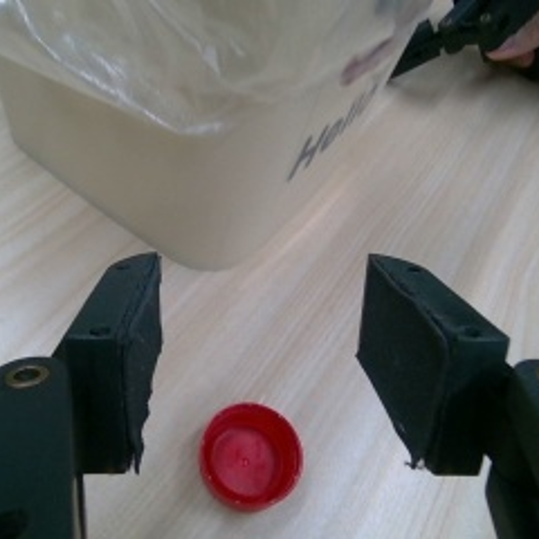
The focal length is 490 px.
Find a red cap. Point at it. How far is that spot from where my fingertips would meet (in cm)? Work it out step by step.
Where the fingertips would meet: pixel (263, 302), depth ≈ 11.4 cm
Red cap: pixel (250, 450), depth ≈ 16.6 cm
Forward = object depth - fingertip depth = 16.6 - 11.4 = 5.2 cm
Right of the fingertips ≈ 0.0 cm
Down from the fingertips ≈ 5.4 cm
Distance = √(forward² + right² + down²) = √(5.2² + 0.0² + 5.4²) = 7.5 cm
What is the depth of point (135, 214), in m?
0.202
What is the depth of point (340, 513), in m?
0.161
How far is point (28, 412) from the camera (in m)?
0.063
